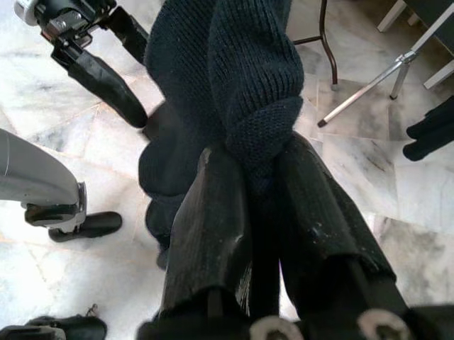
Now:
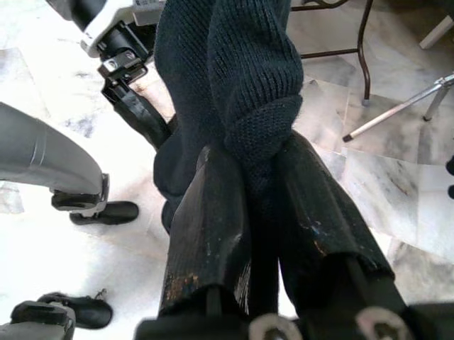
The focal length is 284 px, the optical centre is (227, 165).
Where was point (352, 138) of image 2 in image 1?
[326, 123]
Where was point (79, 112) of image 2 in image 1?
[46, 125]
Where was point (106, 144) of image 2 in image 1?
[79, 156]
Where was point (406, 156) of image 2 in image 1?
[378, 135]
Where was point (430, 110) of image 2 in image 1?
[396, 89]
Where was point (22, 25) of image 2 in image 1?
out of view
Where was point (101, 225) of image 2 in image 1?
[84, 239]
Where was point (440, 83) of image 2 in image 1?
[400, 60]
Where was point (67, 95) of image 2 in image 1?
[32, 110]
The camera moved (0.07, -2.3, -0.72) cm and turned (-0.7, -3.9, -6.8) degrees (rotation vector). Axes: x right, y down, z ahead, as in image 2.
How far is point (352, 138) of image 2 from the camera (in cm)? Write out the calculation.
Match in image 1: (326, 123)
Lens distortion: small
Without the rotation = (326, 123) rotated by (0.7, 3.9, 6.8) degrees = (353, 132)
Disparity in y = 132 - 138 = -6 px, too small to triangulate
Depth ≈ 105.6 cm
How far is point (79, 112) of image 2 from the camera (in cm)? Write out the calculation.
Match in image 1: (46, 125)
Lens distortion: small
Without the rotation = (46, 125) rotated by (0.7, 3.9, 6.8) degrees = (78, 104)
Disparity in y = 104 - 112 = -8 px, too small to triangulate
Depth ≈ 95.9 cm
